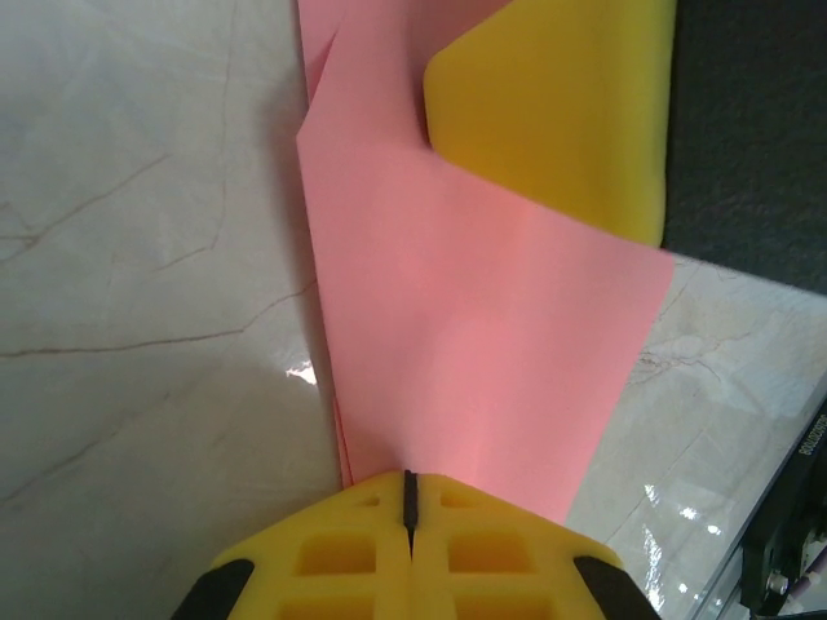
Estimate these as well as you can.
- The pink paper at pixel (489, 319) on the left side of the tool?
- nope
- up or down, gripper frame, gripper line to the pink paper at pixel (489, 319), how far
Answer in inches. Tell me briefly.
- Roughly 1.0 inches up.
